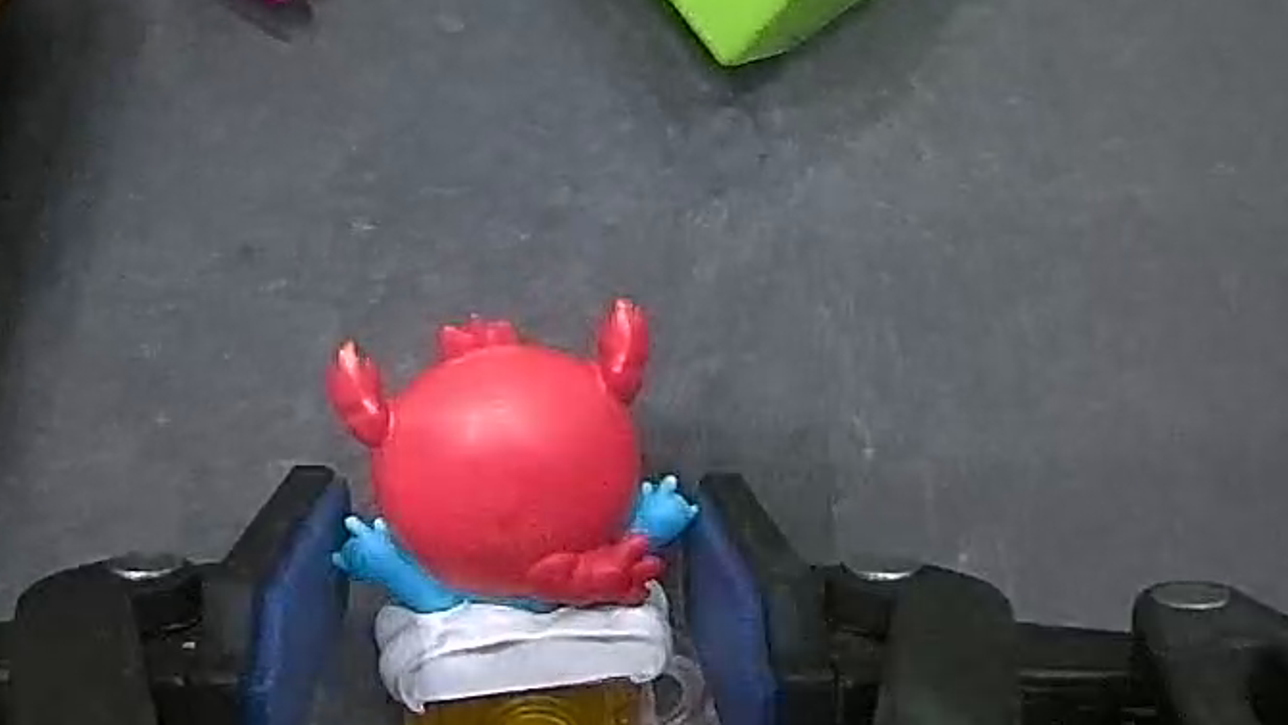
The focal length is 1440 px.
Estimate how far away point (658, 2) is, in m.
0.21
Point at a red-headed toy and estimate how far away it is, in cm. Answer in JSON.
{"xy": [504, 464], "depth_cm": 12.2}
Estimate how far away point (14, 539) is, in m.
0.20
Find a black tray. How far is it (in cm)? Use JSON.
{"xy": [1146, 237], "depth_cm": 19.9}
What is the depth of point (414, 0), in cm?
21.7
